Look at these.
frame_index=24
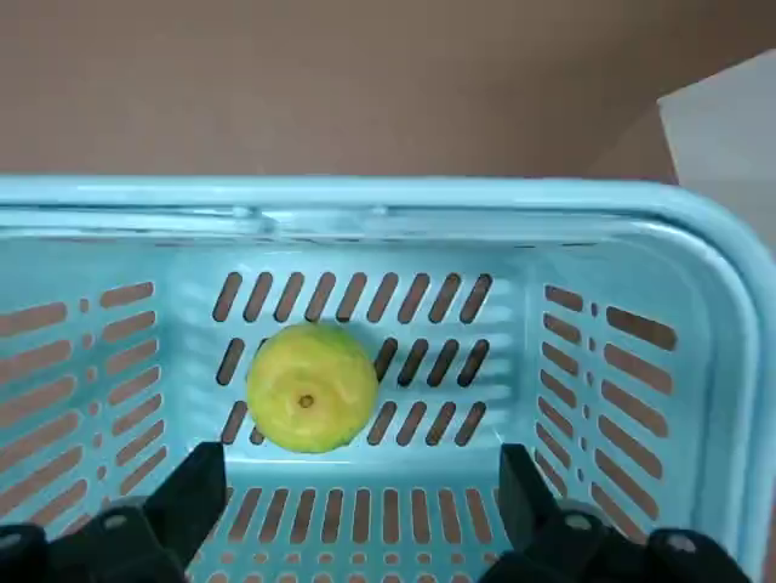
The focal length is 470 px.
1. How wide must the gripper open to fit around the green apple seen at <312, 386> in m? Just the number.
0.079
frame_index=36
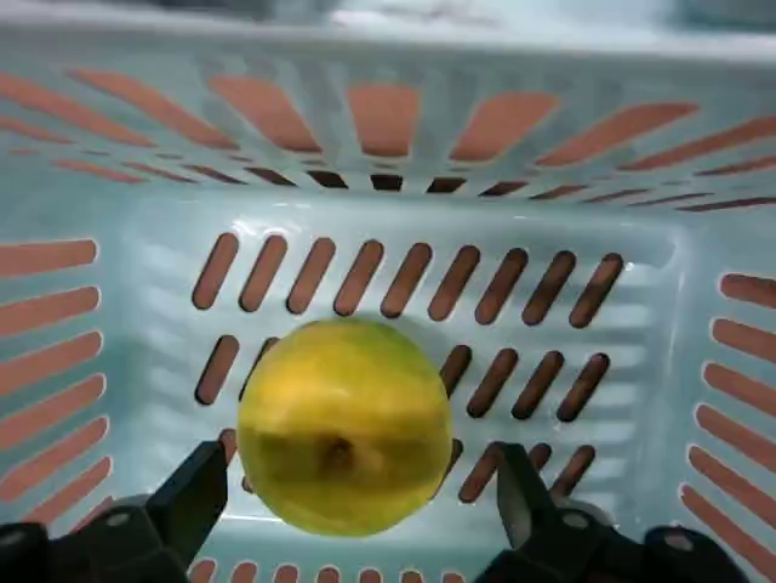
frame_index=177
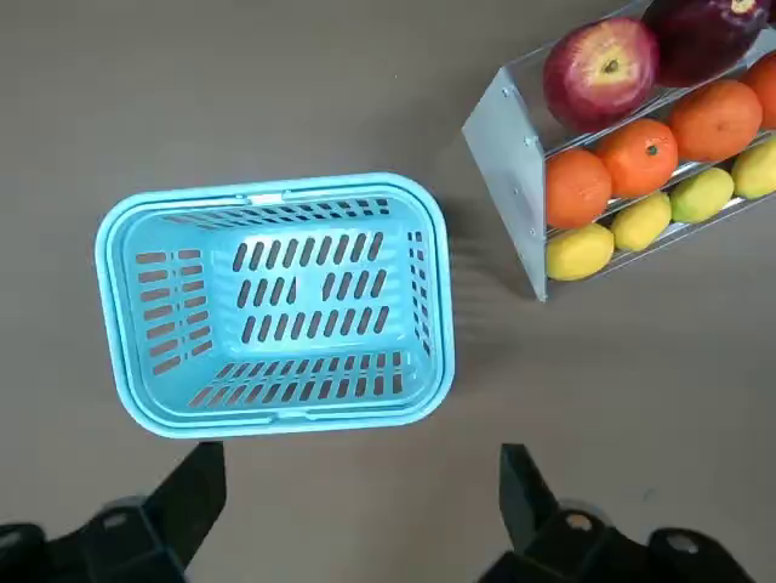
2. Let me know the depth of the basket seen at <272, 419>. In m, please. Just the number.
0.451
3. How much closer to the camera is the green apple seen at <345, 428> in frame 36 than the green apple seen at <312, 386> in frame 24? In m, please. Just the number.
0.118
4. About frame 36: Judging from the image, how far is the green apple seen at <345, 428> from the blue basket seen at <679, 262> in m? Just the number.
0.165
